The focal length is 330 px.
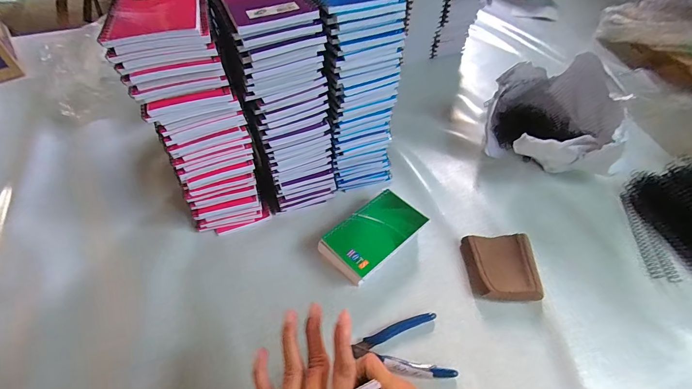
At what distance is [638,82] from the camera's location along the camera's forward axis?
74.9 centimetres

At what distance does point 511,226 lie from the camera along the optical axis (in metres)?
0.480

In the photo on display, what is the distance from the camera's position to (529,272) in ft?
1.392

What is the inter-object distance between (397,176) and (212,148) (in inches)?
11.78

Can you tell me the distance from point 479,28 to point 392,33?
702 millimetres

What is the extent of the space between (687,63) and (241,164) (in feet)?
3.067

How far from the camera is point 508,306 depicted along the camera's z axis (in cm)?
41.2

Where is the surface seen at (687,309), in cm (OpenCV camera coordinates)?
(42.8, 14.4, 41.0)

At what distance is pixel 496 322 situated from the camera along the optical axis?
401mm

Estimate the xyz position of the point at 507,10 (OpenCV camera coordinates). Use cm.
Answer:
(49.8, -57.0, 101.1)

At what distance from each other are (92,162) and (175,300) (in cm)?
34.4

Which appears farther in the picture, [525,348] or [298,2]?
[525,348]

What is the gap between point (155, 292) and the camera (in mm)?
419

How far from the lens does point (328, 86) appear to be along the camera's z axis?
15.98 inches

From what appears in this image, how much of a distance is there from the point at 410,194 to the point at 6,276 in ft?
1.883

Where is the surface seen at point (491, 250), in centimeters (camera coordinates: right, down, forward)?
(19.6, 7.6, 44.2)

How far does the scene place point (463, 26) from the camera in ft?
2.569

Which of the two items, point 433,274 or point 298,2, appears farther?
point 433,274

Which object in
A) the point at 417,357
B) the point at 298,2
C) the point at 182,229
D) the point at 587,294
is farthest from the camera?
the point at 182,229

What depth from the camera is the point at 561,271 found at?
1.425ft

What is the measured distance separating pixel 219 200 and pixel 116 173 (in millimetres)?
252

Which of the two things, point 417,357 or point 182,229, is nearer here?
point 417,357

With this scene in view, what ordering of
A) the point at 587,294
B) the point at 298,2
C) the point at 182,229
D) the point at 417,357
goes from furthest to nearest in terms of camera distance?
the point at 182,229 → the point at 587,294 → the point at 417,357 → the point at 298,2
